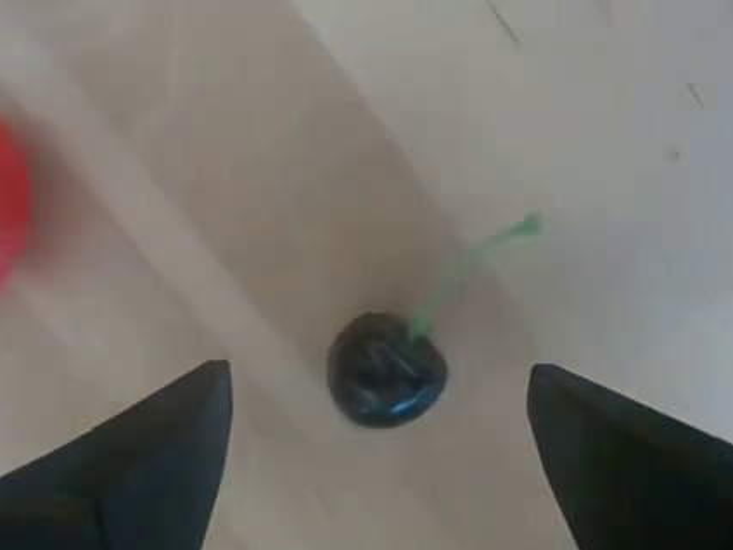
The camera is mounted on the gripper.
### Looking at the picture, is the green stem near (453,281) to the right or to the left of the fingertips?
Right

### Moving the gripper 0.008 meters ahead, are its fingertips carried past the green stem near (453,281)? Return a boolean.
False

